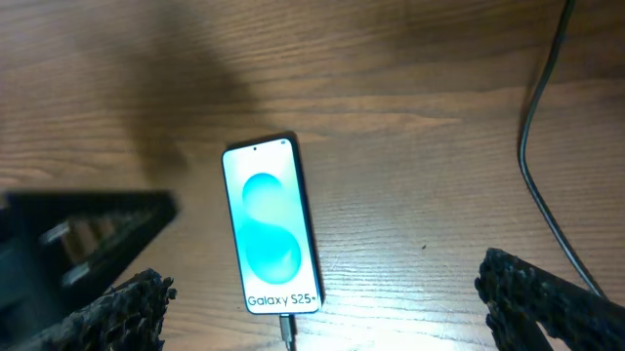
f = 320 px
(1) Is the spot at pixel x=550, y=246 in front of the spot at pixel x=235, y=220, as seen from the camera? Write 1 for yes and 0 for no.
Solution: 1
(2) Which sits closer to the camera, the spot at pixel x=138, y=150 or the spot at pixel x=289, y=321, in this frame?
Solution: The spot at pixel x=289, y=321.
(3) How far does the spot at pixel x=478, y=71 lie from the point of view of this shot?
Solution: About 243 millimetres.
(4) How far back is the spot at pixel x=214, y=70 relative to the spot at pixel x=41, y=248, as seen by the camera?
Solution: I'd say 164 millimetres.
